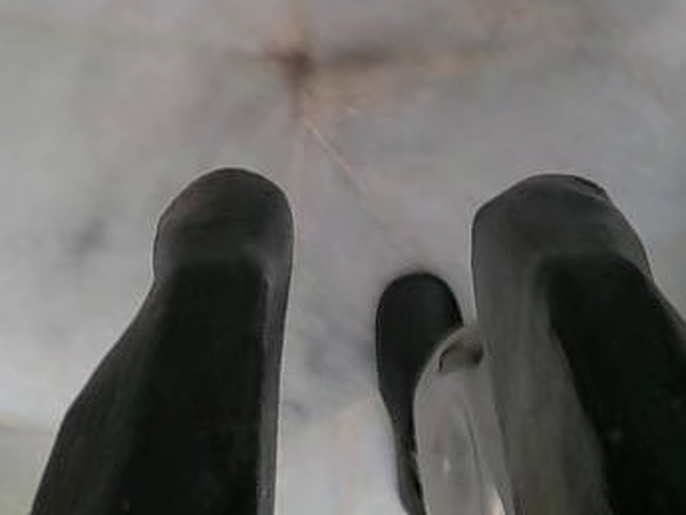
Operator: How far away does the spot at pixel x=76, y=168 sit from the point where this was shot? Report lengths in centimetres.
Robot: 61.2 cm
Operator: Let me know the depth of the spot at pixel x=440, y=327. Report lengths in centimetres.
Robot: 59.8 cm
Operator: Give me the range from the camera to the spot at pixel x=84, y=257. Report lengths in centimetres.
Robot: 61.7 cm
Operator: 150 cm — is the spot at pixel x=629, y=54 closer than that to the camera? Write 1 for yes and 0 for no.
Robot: 1
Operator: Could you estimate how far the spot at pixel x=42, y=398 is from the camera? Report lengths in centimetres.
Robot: 62.3 cm
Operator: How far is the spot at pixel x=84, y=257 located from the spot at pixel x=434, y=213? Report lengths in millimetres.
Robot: 271 mm
